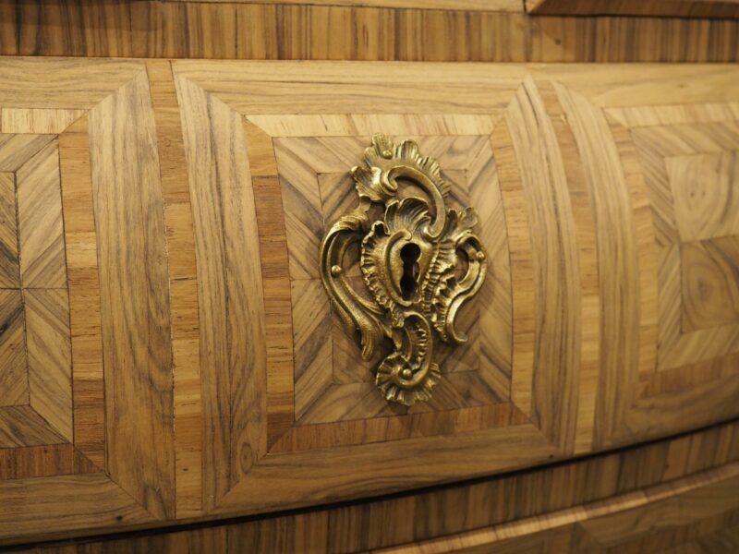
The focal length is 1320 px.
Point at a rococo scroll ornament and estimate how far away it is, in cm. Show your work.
Pixel: (404, 266)
Edge pixels: (398, 146), (409, 404)
Apparent size = √((409 - 398)² + (404 - 146)²) = 258 px
Real size ≈ 10.9 cm
Distance = focal length × real size / apparent size = 1320 × 10.9 / 258 = 55.8 cm
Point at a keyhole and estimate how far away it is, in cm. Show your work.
Pixel: (409, 270)
Edge pixels: (407, 299), (411, 243)
Apparent size = √((411 - 407)² + (299 - 243)²) = 56 px
Real size ≈ 2.4 cm
Distance = focal length × real size / apparent size = 1320 × 2.4 / 56 = 56.6 cm
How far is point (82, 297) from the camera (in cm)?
51.6
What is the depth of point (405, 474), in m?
0.568
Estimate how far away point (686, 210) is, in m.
0.620
